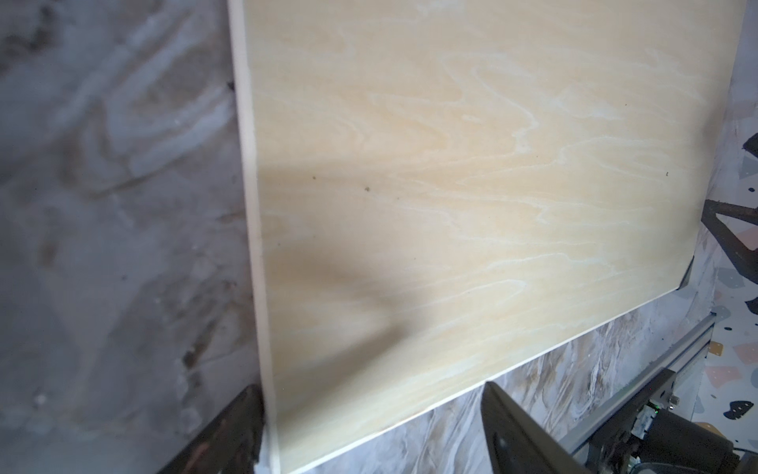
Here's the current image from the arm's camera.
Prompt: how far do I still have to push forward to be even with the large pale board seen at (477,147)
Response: Something like 55 millimeters.

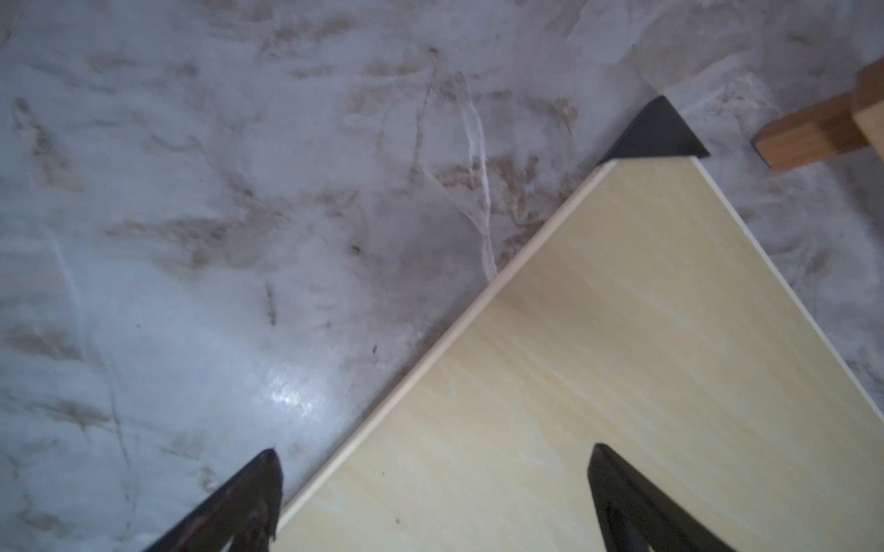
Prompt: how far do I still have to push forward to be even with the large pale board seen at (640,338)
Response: Something like 61 millimeters.

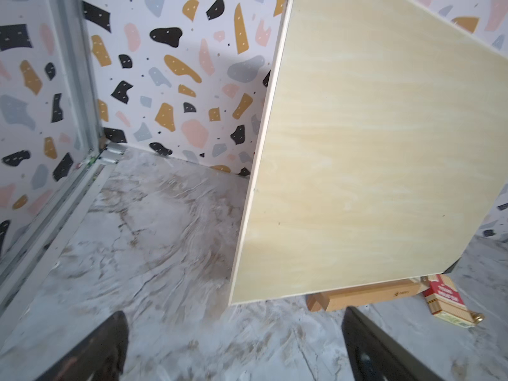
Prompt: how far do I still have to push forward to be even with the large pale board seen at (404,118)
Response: Something like 167 millimeters.

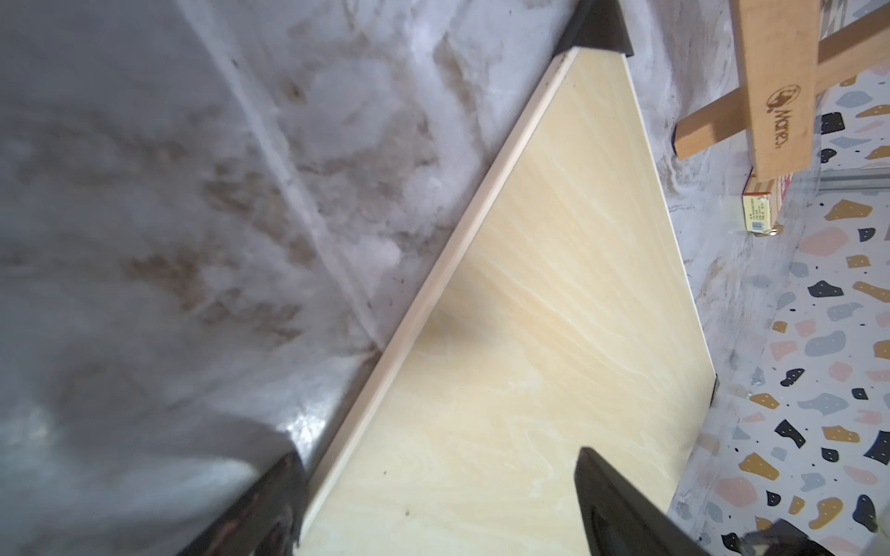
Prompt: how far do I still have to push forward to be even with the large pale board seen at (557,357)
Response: Something like 74 millimeters.

